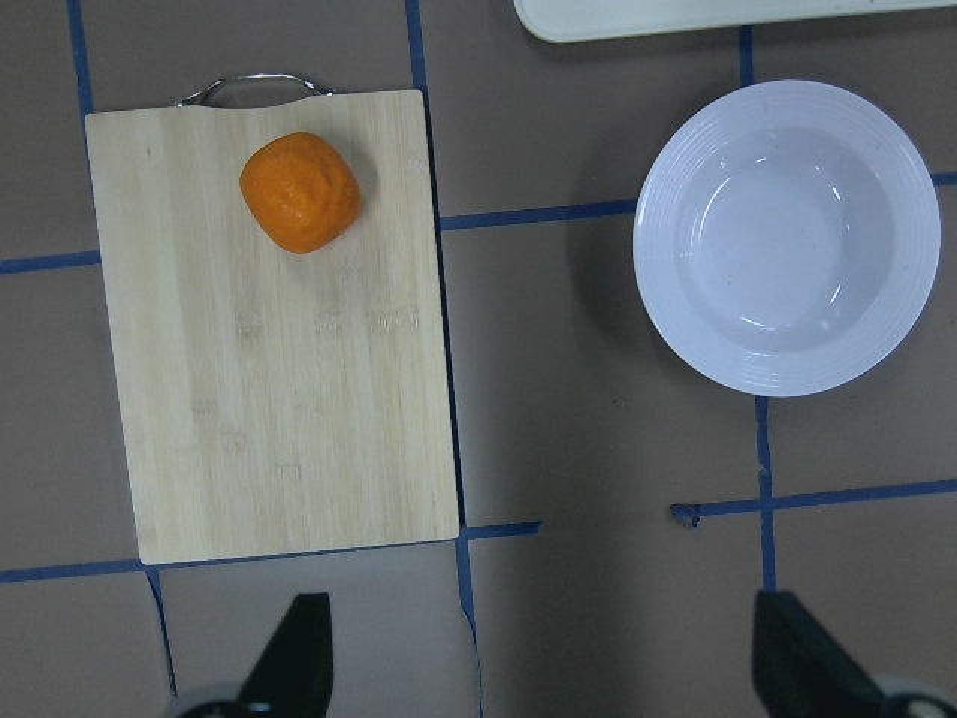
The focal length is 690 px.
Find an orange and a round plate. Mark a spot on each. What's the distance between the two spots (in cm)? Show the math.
Orange: pixel (296, 183), depth ~ 42.7 cm
Round plate: pixel (788, 217), depth ~ 51.7 cm
Difference in the image plane ~ 34.3 cm
Depth difference = 51.7 - 42.7 = 9.0 cm
Straight-line distance = sqrt(difference in the image plane**2 + depth difference**2) = sqrt(34.3**2 + 9.0**2) = 35.5 cm
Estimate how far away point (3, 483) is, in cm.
52.4
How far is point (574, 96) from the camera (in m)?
0.508
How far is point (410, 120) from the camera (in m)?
0.496
